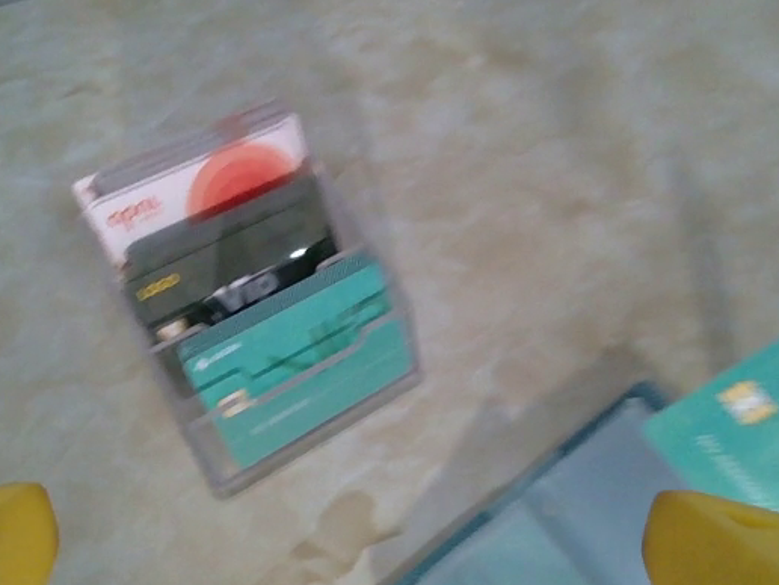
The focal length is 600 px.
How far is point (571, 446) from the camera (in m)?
0.257
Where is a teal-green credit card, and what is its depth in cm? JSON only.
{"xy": [752, 439], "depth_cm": 16.1}
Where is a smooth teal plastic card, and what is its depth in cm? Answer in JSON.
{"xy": [310, 352], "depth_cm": 24.3}
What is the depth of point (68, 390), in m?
0.270
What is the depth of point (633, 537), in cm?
23.5
